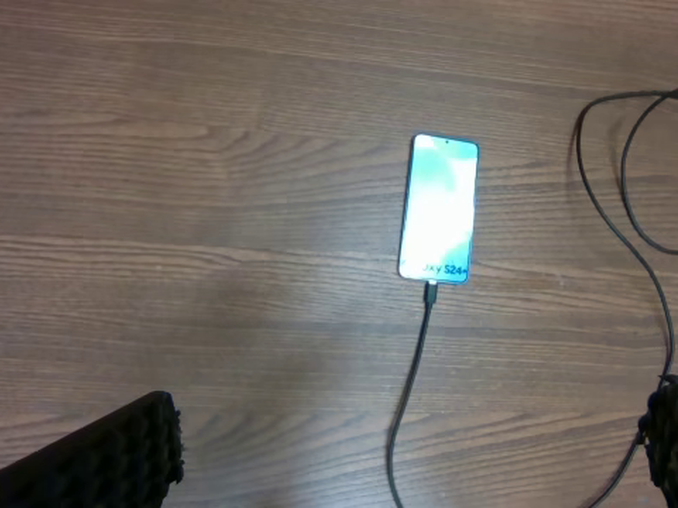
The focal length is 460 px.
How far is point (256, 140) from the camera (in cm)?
47.2
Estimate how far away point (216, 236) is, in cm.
45.4
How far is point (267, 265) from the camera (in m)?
0.461
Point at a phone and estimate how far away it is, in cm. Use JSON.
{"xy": [438, 219], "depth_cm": 49.0}
